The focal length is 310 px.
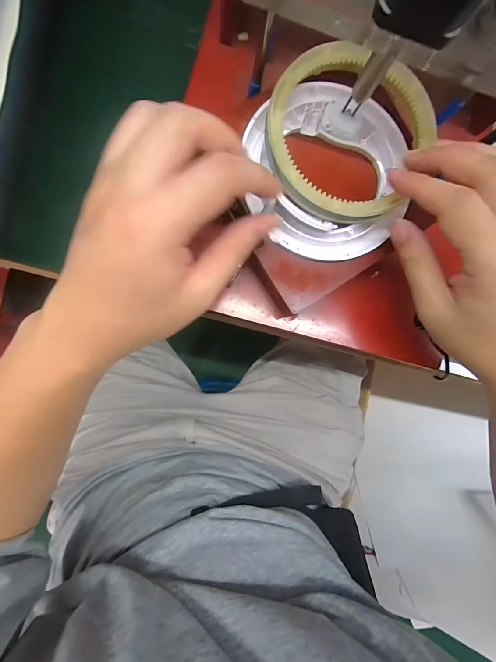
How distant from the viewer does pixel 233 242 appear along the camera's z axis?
0.186 metres

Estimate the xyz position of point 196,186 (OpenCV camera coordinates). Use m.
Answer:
(-0.024, -0.068, 0.149)

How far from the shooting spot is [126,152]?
0.152 meters

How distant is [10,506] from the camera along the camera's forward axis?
21.9 cm

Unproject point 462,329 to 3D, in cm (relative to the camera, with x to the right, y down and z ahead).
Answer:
(13.7, -0.1, 20.0)

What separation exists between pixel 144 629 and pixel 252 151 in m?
0.351

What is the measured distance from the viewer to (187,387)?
0.530 m

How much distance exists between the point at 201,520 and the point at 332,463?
0.786 ft

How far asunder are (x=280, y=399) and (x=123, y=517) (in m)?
0.256

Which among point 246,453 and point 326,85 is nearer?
point 326,85

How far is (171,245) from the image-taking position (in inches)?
6.06

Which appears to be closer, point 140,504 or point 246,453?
point 140,504

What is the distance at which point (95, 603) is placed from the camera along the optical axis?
0.795 ft

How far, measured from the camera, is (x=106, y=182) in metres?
0.152

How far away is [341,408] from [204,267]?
39.8cm

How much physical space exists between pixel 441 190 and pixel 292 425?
37.0 cm

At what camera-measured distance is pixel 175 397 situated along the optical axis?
20.37 inches

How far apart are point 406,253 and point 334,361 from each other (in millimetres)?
305

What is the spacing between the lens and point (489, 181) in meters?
0.180

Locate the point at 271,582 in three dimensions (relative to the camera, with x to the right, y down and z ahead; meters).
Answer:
(0.022, 0.236, 0.294)

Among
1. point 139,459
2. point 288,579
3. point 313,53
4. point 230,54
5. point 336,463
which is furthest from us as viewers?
point 336,463

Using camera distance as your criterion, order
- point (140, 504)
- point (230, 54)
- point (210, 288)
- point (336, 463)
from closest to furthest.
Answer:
point (210, 288)
point (230, 54)
point (140, 504)
point (336, 463)

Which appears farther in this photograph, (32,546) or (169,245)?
(32,546)
